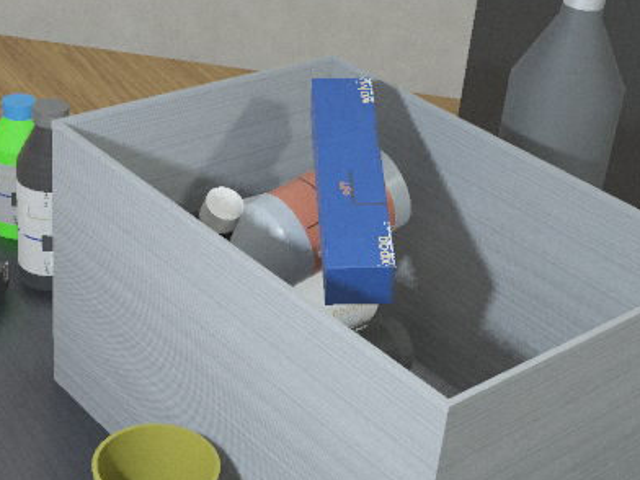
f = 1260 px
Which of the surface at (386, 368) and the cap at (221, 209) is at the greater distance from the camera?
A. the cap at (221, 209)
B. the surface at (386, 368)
A
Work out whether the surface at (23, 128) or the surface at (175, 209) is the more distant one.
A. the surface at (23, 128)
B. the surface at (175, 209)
A
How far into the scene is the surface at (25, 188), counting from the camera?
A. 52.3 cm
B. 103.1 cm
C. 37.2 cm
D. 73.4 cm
B
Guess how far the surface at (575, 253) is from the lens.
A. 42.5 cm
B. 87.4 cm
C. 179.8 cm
B
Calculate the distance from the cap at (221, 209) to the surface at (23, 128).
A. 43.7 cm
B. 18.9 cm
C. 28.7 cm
C
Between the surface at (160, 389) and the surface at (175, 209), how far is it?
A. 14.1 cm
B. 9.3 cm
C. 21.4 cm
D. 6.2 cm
A
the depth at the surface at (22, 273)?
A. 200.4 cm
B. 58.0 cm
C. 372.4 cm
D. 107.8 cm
D
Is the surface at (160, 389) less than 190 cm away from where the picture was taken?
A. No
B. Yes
B
